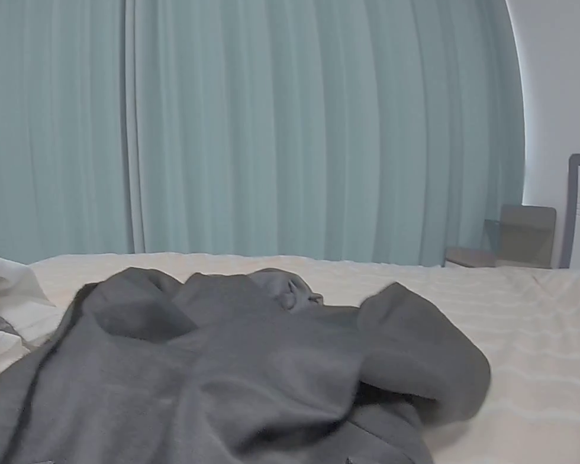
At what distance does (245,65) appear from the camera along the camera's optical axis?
1.24 metres

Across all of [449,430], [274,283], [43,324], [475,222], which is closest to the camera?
[449,430]

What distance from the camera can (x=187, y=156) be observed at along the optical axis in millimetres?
1259

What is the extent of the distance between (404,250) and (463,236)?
0.33m

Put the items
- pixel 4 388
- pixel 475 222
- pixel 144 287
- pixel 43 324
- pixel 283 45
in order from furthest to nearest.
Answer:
pixel 475 222 → pixel 283 45 → pixel 43 324 → pixel 144 287 → pixel 4 388

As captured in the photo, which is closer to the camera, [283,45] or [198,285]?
[198,285]

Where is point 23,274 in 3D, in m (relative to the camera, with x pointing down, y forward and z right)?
(0.029, 0.243, -0.277)

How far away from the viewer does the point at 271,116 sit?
4.112ft

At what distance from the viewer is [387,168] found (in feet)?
4.25

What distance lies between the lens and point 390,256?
133.2cm

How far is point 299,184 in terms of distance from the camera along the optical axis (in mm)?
1289

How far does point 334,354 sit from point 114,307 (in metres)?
0.11

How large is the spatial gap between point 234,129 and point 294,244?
1.731ft

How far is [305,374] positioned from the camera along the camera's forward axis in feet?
0.36

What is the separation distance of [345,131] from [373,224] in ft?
1.25

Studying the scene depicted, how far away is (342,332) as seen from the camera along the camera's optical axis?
143 millimetres

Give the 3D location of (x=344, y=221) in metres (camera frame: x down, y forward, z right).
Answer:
(-0.046, 1.309, 0.221)

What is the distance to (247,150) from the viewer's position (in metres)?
1.27

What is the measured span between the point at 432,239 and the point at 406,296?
1306 millimetres

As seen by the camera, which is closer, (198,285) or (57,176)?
(198,285)

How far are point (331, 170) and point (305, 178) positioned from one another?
10.8 centimetres

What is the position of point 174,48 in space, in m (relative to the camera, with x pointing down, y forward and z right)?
(-0.814, 1.209, -0.435)

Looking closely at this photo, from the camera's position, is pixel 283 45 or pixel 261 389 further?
pixel 283 45
